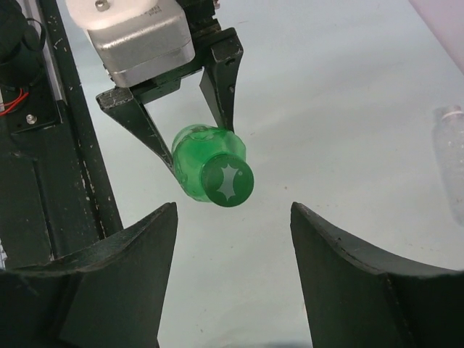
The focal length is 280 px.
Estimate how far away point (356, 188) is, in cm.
46.1
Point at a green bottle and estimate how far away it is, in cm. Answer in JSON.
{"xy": [212, 170], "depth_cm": 16.0}
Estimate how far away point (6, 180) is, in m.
0.403
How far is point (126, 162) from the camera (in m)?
0.436
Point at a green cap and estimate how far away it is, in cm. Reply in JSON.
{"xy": [228, 180], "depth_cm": 16.0}
